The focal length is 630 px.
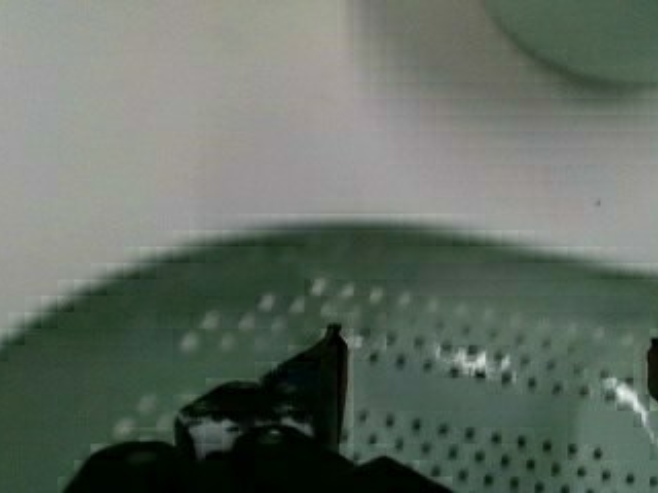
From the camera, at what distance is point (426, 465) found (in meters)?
0.20

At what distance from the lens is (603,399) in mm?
202

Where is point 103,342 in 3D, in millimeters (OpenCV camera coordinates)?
(-71, 30, 206)

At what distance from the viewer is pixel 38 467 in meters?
0.20

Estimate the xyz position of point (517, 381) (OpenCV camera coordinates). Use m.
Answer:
(0.061, 0.044, 0.204)

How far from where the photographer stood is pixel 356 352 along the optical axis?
0.676 ft

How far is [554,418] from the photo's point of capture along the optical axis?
7.97 inches

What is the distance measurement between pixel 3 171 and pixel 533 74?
0.18 m

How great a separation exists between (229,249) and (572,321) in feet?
0.38

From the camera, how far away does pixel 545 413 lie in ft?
0.67

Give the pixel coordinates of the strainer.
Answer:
(482, 452)

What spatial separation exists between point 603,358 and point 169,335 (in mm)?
141

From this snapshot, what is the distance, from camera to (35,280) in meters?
0.21

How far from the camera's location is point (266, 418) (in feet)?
0.36

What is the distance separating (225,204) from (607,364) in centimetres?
13.5

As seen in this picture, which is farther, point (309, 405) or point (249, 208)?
point (249, 208)

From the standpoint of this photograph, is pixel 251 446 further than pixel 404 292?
No
